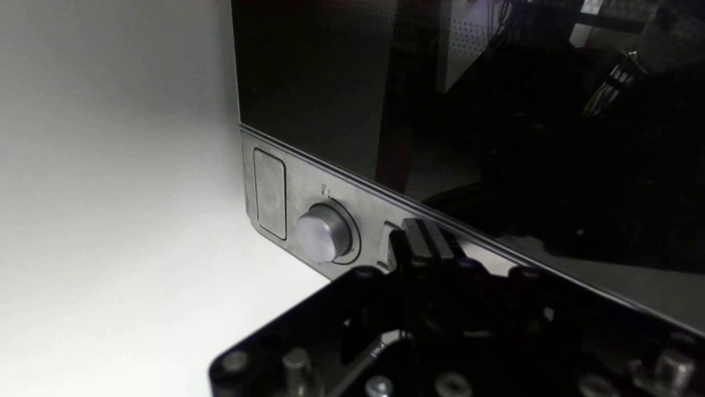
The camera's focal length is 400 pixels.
whether the spot at pixel (x=457, y=261) is farther from the viewer than the spot at pixel (x=434, y=203)
Yes or no?
No.

Which of the spot at pixel (x=314, y=298) and the spot at pixel (x=41, y=254) is at the greater distance from the camera?
The spot at pixel (x=41, y=254).

Depth estimate for the spot at pixel (x=173, y=197), please. (Unit: millimetres)
240mm.

Measure the spot at pixel (x=314, y=298) to the spot at pixel (x=41, y=254), straight line. (Unit: millimetres)
161mm.

is the camera less than 100mm away from the spot at pixel (x=255, y=71)
Yes or no?
No.

Is the spot at pixel (x=400, y=213) nearer than 430mm to the camera or not? Yes or no?
Yes.

Distance from the spot at pixel (x=400, y=213) to the spot at pixel (x=434, y=203) in millimetres?
20mm.

